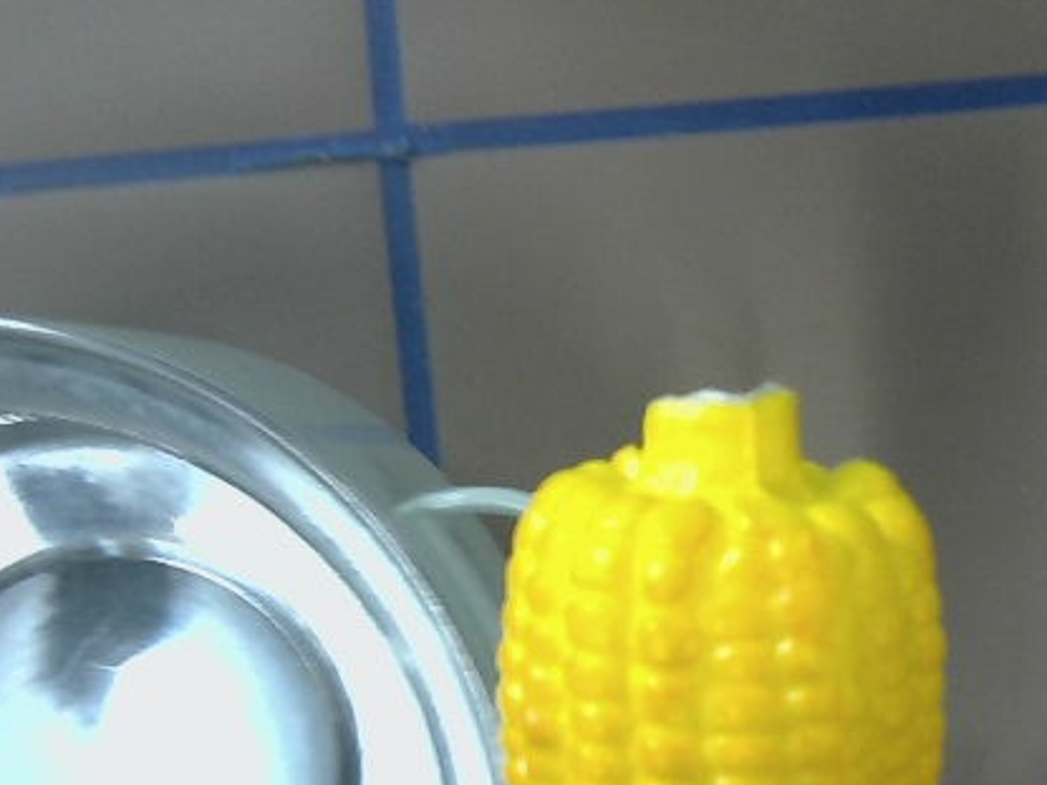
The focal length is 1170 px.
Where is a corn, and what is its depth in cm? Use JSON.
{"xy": [722, 644], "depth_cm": 11.9}
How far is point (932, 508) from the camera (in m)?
0.385
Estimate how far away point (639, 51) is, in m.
0.371
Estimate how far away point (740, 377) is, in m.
0.379
